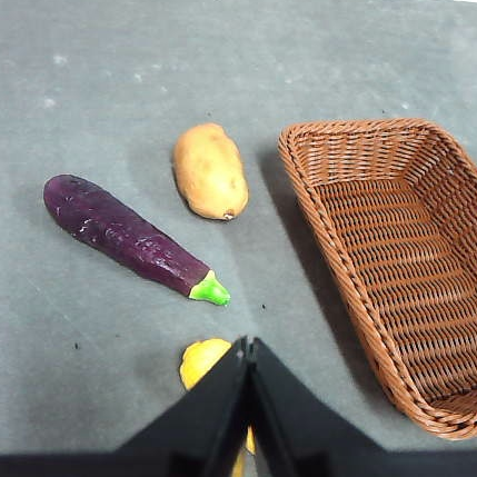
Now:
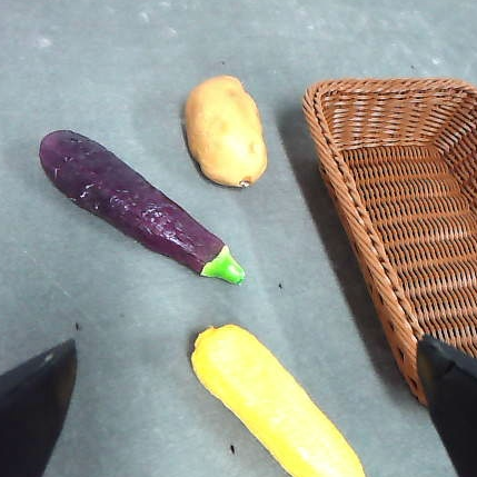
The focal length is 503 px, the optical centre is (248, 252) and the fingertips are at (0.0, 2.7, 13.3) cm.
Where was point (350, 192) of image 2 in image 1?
[322, 218]
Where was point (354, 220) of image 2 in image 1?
[326, 243]
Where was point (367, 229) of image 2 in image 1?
[338, 250]
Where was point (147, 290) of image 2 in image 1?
[140, 313]
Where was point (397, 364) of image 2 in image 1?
[374, 374]
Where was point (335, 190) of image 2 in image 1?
[309, 218]
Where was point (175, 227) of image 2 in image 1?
[164, 254]
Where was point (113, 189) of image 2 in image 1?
[109, 223]
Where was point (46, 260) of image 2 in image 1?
[48, 289]
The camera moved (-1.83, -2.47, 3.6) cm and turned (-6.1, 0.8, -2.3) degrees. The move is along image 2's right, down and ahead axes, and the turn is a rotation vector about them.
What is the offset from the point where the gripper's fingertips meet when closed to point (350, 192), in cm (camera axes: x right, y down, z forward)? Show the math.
In image 1: (322, 218)
Lens distortion: small
Without the rotation = (322, 218) rotated by (6.1, -0.8, 2.3) degrees = (318, 167)
Disparity in x = 318 - 350 = -32 px
Pixels from centre = 318 - 248 = 70 px
Depth = (focal length × move right - pixels from centre × move ahead) / disparity = (503 × (-1.83) - 70 × 3.6) / (-32) = (-920.49 - 252) / (-32) = -1172.49 / (-32) = 36.6 cm
Right of the camera = (x - centre x) × depth / focal length = (350 - 248) × 36.6 / 503 = 7.4 cm
Down from the camera = (y - centre y) × depth / focal length = (192 - 252) × 36.6 / 503 = -4.4 cm
From the fingertips = (right, down, depth) - fingertips = (7.4, -4.4, 36.6) - (0.0, 2.7, 13.3) = (7.4, -7.1, 23.3) cm
Between the fingers? no
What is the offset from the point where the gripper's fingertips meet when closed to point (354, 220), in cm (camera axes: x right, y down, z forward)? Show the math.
In image 1: (326, 243)
Lens distortion: small
Without the rotation = (326, 243) rotated by (6.1, -0.8, 2.3) degrees = (321, 192)
Disparity in x = 321 - 354 = -33 px
Pixels from centre = 321 - 248 = 73 px
Depth = (focal length × move right - pixels from centre × move ahead) / disparity = (503 × (-1.83) - 73 × 3.6) / (-33) = (-920.49 - 262.8) / (-33) = -1183.29 / (-33) = 35.9 cm
Right of the camera = (x - centre x) × depth / focal length = (354 - 248) × 35.9 / 503 = 7.6 cm
Down from the camera = (y - centre y) × depth / focal length = (220 - 252) × 35.9 / 503 = -2.3 cm
From the fingertips = (right, down, depth) - fingertips = (7.6, -2.3, 35.9) - (0.0, 2.7, 13.3) = (7.6, -5.0, 22.6) cm
Between the fingers? no
